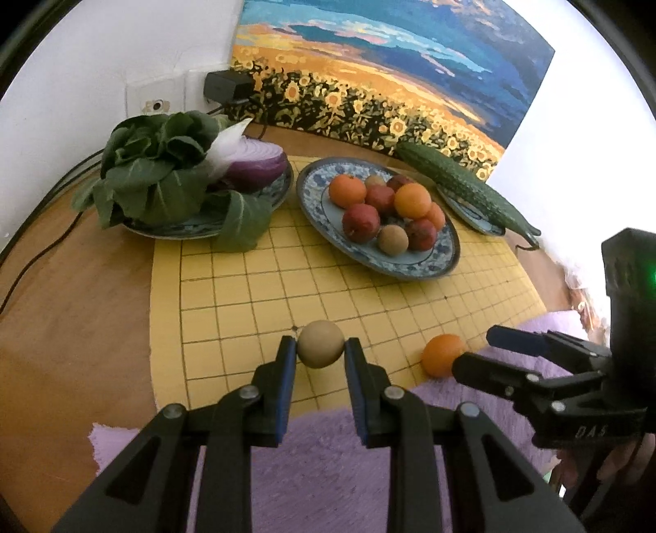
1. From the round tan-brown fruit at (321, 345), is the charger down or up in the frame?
up
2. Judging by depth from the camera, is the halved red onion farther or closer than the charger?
closer
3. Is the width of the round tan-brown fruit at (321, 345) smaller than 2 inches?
yes
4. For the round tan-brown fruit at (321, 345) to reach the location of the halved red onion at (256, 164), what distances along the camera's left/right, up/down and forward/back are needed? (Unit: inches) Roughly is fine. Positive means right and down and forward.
-2, -4, 2
